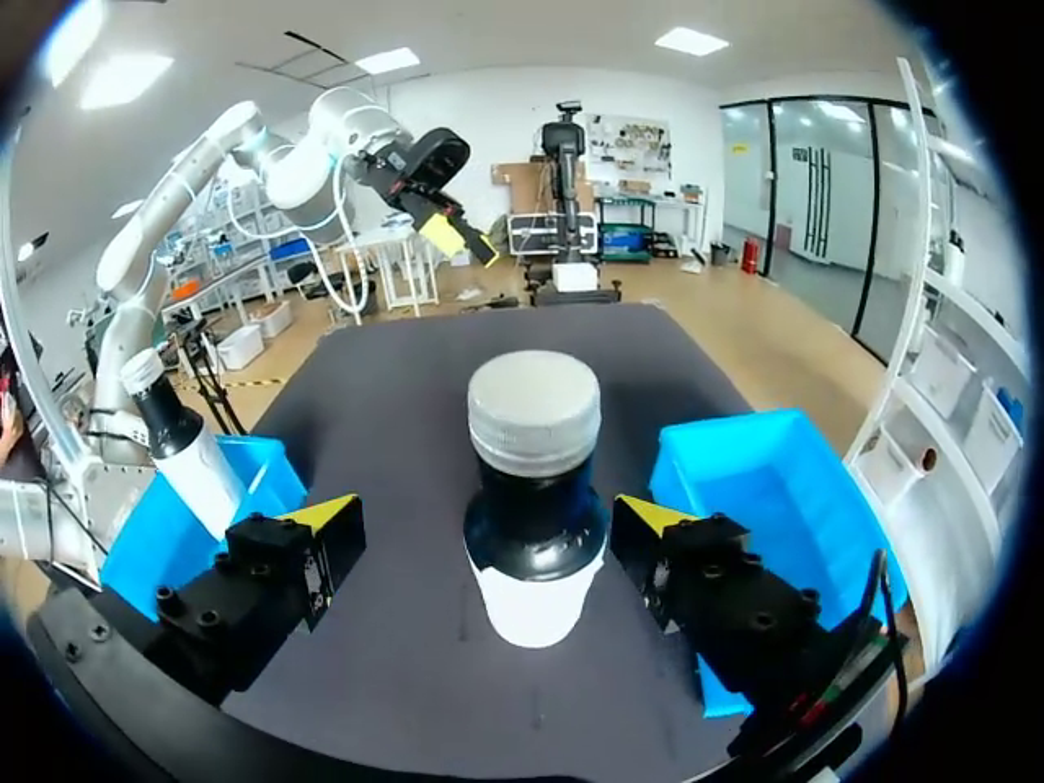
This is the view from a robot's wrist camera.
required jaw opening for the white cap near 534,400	37 millimeters
